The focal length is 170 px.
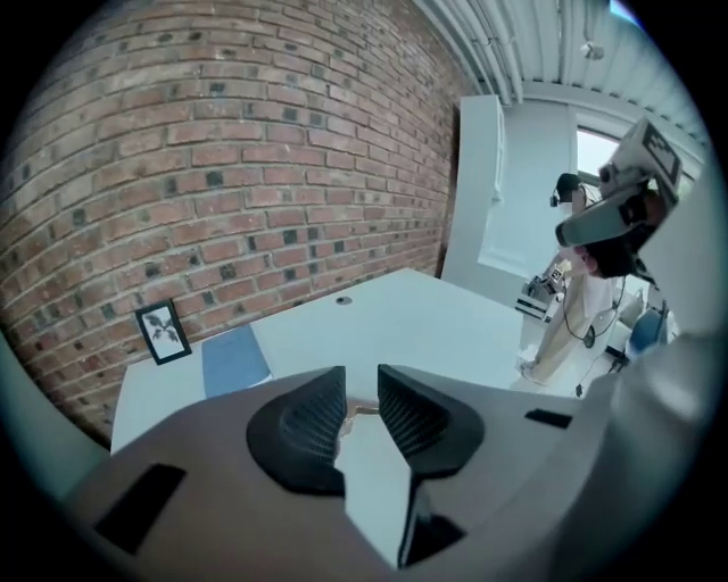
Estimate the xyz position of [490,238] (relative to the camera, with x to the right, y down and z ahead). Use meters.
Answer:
(1.520, -0.589, 1.735)

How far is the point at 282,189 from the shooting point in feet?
1.33

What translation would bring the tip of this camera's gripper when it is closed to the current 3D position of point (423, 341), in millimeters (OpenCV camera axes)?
(152, 91, 321)

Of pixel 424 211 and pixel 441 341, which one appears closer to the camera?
pixel 441 341

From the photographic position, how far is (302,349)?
0.39 m

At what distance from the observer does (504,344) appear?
0.40 meters

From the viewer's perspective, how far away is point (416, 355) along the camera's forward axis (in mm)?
388

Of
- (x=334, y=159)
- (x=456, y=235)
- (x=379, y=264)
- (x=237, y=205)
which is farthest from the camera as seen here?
(x=456, y=235)

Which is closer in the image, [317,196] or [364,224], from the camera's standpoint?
[317,196]

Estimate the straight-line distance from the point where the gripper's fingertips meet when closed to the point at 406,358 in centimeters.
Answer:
30.6

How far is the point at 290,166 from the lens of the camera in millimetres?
394

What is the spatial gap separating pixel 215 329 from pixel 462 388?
0.58m

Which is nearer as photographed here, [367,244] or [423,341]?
[423,341]

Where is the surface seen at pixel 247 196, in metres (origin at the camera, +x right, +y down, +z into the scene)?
(-0.291, -0.230, 0.353)

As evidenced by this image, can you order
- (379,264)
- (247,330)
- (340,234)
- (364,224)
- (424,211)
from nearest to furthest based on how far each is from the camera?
(247,330) → (340,234) → (364,224) → (379,264) → (424,211)

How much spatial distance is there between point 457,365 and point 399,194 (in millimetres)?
730

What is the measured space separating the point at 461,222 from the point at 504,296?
1.969 feet

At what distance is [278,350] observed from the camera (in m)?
0.38

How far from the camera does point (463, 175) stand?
0.94 meters

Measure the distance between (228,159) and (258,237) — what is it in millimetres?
212

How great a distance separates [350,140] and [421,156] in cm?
47.7

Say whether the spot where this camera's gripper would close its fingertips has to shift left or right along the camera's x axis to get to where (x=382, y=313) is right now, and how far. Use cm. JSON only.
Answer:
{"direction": "right", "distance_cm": 5.4}

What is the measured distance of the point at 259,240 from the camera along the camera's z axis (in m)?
0.42

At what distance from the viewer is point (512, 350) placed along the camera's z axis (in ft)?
1.25

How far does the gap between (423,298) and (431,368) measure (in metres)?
0.33

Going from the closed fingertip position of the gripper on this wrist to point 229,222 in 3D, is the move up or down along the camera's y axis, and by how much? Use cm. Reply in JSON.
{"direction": "up", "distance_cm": 21.5}

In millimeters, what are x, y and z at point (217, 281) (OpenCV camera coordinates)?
(-382, -16, 371)
